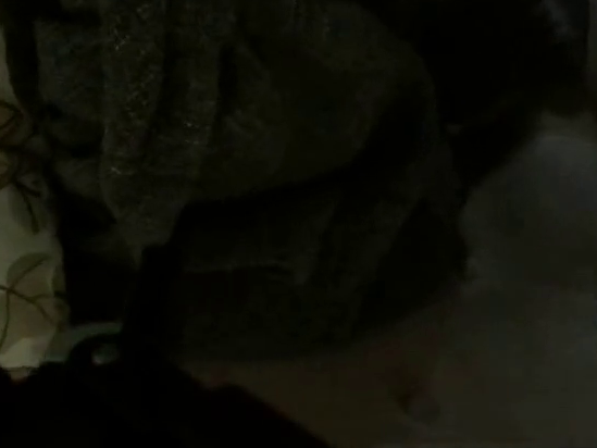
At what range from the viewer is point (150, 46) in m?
0.374

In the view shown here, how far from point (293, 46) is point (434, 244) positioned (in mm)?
227

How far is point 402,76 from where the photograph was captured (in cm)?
49.6

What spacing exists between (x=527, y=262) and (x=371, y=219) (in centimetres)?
16.6

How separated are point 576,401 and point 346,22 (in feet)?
1.022

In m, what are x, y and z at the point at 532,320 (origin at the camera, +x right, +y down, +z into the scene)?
(0.171, 0.070, 0.604)

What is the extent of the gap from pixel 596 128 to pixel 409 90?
0.189 metres

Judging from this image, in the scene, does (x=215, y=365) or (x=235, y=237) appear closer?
(x=235, y=237)

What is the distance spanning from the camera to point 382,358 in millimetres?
603

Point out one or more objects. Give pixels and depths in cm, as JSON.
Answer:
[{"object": "blanket", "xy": [223, 59], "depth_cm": 40.2}]

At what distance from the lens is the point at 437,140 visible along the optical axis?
554 millimetres

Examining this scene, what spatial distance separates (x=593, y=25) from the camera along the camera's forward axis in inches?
23.94

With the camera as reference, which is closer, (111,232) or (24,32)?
(24,32)

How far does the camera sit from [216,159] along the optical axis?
434mm

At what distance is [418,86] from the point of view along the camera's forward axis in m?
0.518

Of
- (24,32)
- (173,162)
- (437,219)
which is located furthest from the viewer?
(437,219)

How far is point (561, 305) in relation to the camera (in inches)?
23.61

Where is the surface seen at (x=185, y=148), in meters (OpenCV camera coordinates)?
(-0.059, -0.040, 0.413)
